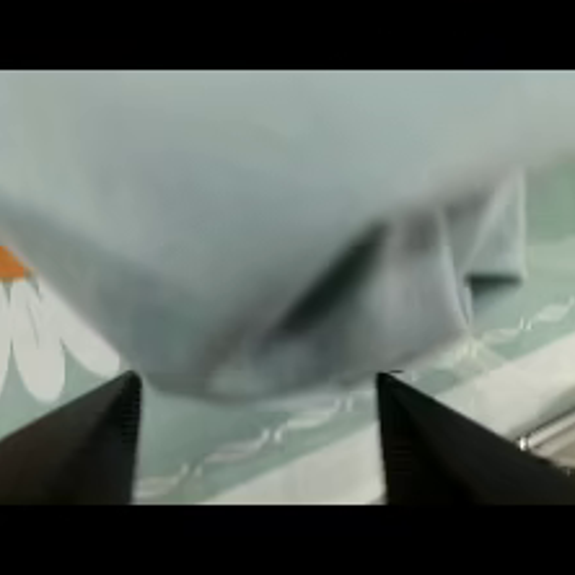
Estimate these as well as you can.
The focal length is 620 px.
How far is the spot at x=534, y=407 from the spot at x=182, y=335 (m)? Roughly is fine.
0.22 m.
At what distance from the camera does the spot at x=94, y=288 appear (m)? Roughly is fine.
0.20 m.
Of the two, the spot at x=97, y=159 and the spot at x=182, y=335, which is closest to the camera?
The spot at x=97, y=159.
